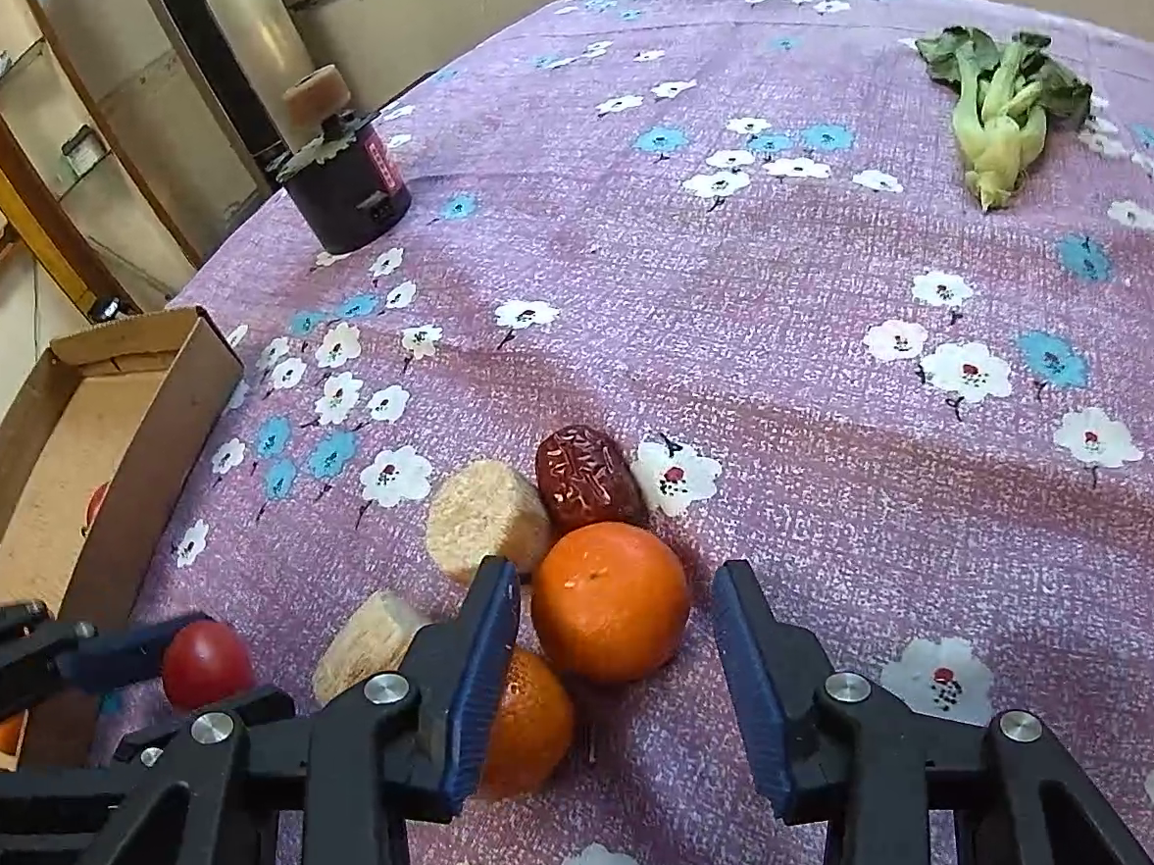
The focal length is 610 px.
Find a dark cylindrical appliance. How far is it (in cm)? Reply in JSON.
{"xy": [346, 176], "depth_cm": 26.0}
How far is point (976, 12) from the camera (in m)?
0.31
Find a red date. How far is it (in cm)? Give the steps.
Pixel: (585, 478)
Endpoints: (536, 482), (633, 474)
Apparent size = √((633 - 536)² + (482 - 474)²) = 97 px
True size ≈ 2.3 cm
Distance = focal length · true size / apparent size = 610 · 2.3 / 97 = 14.5 cm
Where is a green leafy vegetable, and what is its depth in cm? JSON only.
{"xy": [1002, 112], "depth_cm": 18.6}
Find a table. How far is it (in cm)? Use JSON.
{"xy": [890, 353], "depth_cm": 16.0}
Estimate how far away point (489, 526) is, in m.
0.13
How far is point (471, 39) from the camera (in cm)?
134.2
